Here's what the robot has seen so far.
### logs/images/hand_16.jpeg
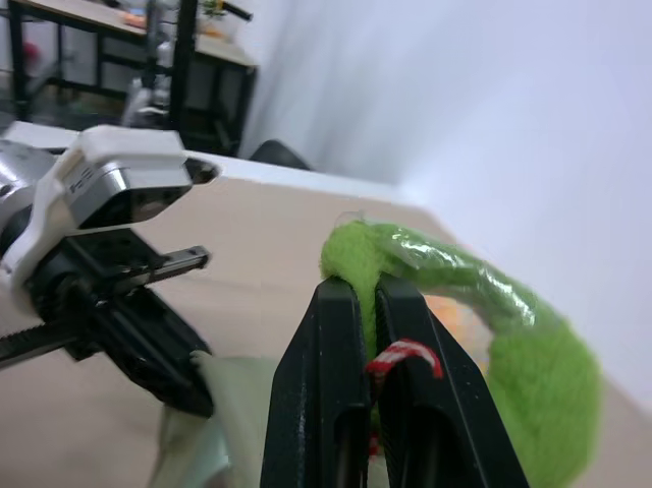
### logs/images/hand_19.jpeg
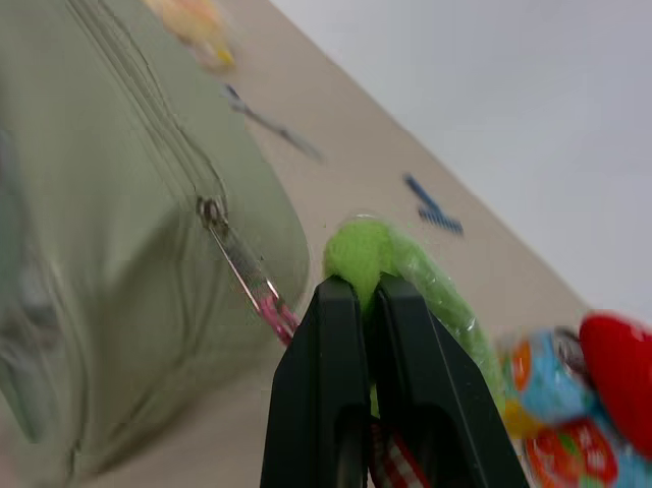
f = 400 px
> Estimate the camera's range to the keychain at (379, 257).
Somewhere near 9.4 cm.
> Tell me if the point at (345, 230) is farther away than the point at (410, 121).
Nope
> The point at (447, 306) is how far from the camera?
That's 10.8 cm.
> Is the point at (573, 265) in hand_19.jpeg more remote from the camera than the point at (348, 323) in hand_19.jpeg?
Yep
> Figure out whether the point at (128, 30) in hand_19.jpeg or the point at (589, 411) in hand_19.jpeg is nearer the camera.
The point at (128, 30) in hand_19.jpeg, I think.
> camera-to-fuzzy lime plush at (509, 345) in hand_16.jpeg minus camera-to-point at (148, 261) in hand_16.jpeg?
Close to -9.3 cm.
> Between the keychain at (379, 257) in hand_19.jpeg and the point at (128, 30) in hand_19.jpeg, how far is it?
Roughly 11.2 cm in a straight line.
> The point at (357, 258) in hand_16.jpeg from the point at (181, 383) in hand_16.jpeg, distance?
Around 12.4 cm.
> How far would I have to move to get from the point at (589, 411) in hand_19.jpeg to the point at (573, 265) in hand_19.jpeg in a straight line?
About 32.9 cm, straight-line.
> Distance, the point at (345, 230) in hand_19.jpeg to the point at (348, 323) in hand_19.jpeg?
About 3.0 cm apart.
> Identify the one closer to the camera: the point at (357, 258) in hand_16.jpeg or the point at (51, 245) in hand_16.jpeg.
The point at (357, 258) in hand_16.jpeg.
